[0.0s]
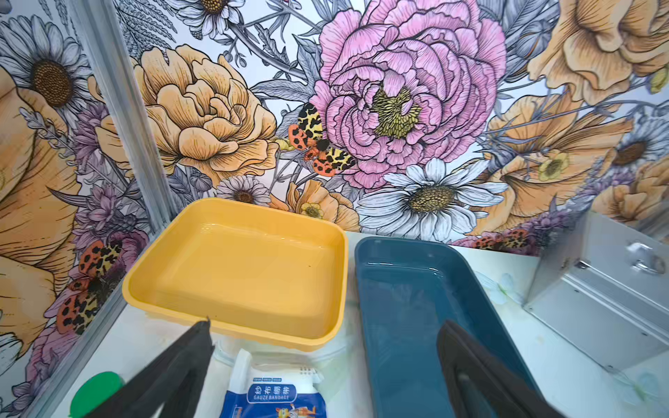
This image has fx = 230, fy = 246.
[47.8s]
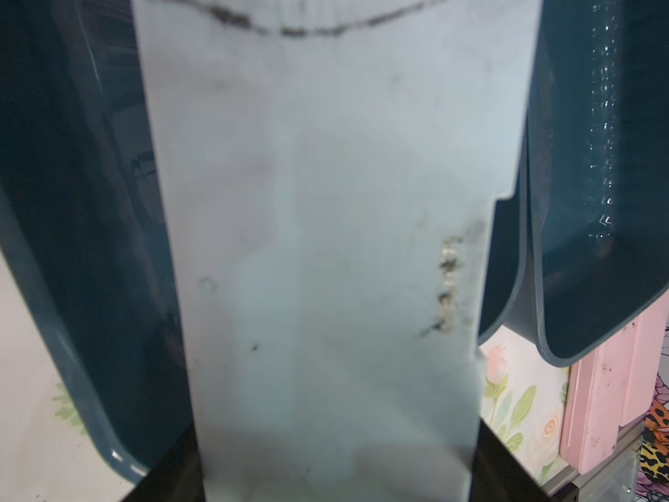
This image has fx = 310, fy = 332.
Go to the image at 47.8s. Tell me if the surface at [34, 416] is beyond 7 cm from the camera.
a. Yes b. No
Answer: a. Yes
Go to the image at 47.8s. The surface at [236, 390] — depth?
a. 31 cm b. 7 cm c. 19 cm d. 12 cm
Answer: b. 7 cm
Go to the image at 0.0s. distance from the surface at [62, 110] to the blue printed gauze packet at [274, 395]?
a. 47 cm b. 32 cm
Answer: a. 47 cm
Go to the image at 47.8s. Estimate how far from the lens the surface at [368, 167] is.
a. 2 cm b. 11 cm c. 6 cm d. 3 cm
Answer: c. 6 cm
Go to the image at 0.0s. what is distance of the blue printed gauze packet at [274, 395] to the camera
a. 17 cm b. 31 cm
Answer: b. 31 cm
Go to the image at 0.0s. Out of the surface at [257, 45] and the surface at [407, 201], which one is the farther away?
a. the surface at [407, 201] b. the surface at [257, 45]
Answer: a. the surface at [407, 201]
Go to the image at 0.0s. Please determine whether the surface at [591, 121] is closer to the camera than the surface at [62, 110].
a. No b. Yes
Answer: a. No
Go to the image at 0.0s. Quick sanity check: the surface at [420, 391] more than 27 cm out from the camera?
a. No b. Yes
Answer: b. Yes
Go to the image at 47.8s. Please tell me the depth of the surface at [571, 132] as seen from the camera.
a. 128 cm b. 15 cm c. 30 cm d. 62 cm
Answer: c. 30 cm
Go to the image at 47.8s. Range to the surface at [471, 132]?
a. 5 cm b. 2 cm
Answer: a. 5 cm
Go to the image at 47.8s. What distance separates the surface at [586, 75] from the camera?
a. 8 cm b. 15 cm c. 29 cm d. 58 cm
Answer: c. 29 cm
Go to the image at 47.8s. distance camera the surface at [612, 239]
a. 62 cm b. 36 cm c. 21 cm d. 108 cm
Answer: b. 36 cm
